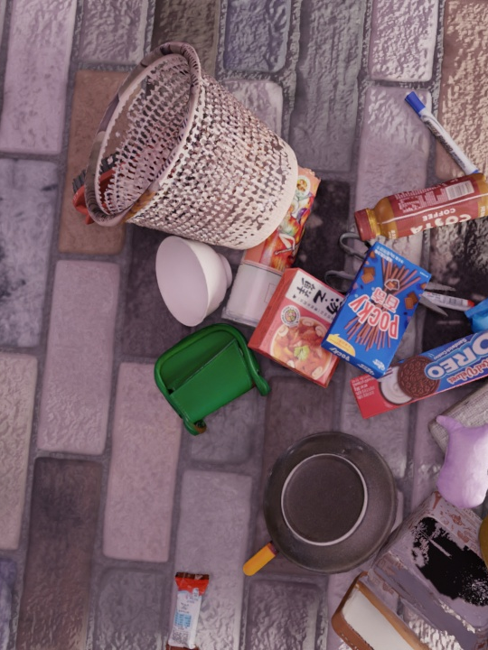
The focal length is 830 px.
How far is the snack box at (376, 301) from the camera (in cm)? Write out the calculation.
Edge pixels: (404, 257), (351, 363)
True size across the line of sight: about 14.8 cm
Size in pixels = sqrt((404 - 351)^2 + (363 - 257)^2) = 119 px
Distance = focal length * true size / size in pixels = 830 * 14.8 / 119 = 103.2 cm
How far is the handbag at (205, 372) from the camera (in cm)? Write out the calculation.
Edge pixels: (166, 401), (251, 350)
True size across the line of sight: about 12.8 cm
Size in pixels = sqrt((251 - 166)^2 + (401 - 350)^2) = 99 px
Distance = focal length * true size / size in pixels = 830 * 12.8 / 99 = 107.3 cm
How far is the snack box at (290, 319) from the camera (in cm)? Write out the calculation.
Edge pixels: (328, 285), (286, 368)
True size across the line of sight: about 11.7 cm
Size in pixels = sqrt((328 - 286)^2 + (368 - 285)^2) = 93 px
Distance = focal length * true size / size in pixels = 830 * 11.7 / 93 = 104.4 cm
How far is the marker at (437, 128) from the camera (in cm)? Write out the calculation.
Edge pixels: (407, 94), (473, 174)
True size across the line of sight: about 13.9 cm
Size in pixels = sqrt((473 - 407)^2 + (174 - 94)^2) = 104 px
Distance = focal length * true size / size in pixels = 830 * 13.9 / 104 = 110.9 cm
